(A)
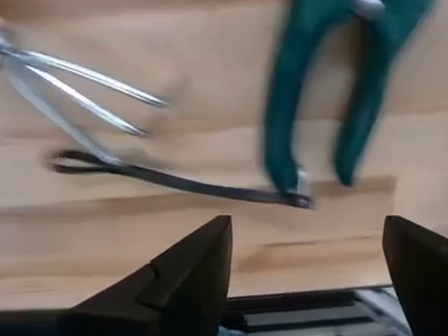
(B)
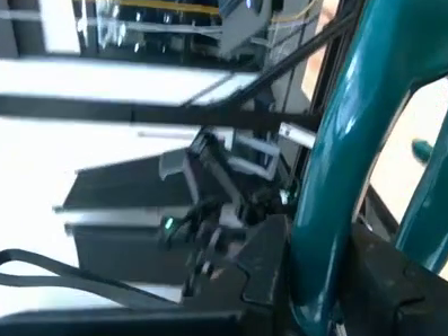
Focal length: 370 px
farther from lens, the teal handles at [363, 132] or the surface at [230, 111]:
the surface at [230, 111]
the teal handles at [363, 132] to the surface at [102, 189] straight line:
3.044 m
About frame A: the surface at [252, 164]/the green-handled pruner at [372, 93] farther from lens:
the surface at [252, 164]
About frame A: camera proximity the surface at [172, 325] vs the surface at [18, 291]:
the surface at [172, 325]
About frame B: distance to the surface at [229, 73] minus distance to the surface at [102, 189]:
0.741 m
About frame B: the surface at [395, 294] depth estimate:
0.058 m
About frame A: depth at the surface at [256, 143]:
0.179 m
